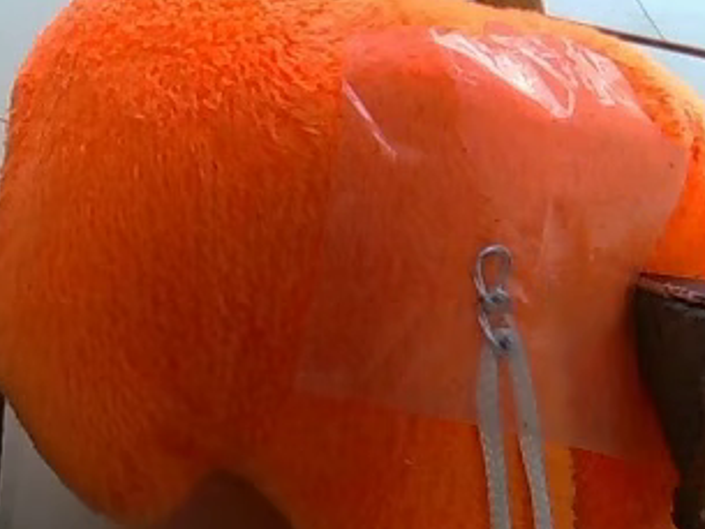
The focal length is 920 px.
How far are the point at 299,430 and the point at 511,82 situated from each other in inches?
1.56

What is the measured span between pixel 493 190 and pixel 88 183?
37mm

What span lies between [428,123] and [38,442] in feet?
0.152

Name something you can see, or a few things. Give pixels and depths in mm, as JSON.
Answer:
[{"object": "orange plush toy", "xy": [334, 220], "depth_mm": 82}]

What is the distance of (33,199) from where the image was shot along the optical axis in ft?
0.265

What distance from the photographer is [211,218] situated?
0.080m

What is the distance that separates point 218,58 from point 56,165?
0.018m

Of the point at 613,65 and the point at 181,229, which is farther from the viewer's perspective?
the point at 613,65

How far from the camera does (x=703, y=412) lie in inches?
3.44

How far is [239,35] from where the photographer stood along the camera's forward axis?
86mm

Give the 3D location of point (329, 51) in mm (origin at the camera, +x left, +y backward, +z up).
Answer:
(2, -86, 20)

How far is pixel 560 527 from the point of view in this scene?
0.084 metres

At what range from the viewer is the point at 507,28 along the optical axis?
0.329 feet

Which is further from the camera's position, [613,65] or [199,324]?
[613,65]

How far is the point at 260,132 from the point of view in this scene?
0.081 meters

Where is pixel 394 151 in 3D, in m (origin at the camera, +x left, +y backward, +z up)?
(-0.003, -0.083, 0.010)

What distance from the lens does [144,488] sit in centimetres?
8.1
